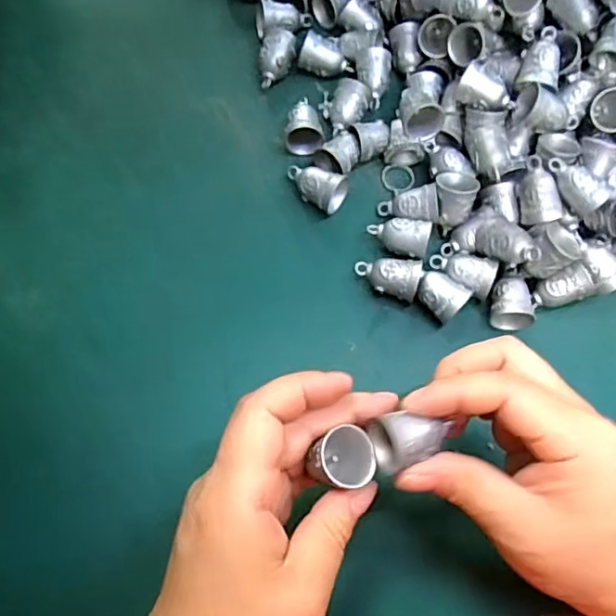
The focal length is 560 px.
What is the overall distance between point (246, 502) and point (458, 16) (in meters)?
0.313

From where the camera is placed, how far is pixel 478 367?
0.240 meters

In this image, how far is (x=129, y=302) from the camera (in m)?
0.336

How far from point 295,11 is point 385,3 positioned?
6.3 cm

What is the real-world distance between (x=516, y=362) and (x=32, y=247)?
27.9 cm

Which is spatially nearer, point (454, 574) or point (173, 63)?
point (454, 574)

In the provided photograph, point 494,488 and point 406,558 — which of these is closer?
point 494,488

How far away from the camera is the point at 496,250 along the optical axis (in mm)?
322

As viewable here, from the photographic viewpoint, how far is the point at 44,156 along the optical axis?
14.06 inches

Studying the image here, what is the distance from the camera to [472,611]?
0.287 m

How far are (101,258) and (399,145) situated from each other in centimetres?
19.5

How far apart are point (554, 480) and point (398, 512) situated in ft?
0.331

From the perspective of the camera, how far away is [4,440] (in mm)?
309

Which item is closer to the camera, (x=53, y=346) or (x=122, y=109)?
(x=53, y=346)

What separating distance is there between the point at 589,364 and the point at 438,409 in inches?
6.11

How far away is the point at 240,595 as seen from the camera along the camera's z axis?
0.621ft

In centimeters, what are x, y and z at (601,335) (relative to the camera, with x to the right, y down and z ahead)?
(17.8, 1.7, 34.1)

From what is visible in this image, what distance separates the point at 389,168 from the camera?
366 millimetres

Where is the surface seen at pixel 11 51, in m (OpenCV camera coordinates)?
(-0.200, -0.173, 0.381)

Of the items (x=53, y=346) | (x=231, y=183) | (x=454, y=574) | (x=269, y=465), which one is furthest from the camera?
(x=231, y=183)

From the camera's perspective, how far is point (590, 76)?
0.338 m

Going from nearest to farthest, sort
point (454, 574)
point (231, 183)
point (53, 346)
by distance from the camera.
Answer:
point (454, 574) < point (53, 346) < point (231, 183)

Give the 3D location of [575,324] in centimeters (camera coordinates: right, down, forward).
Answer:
(16.2, 1.0, 34.1)
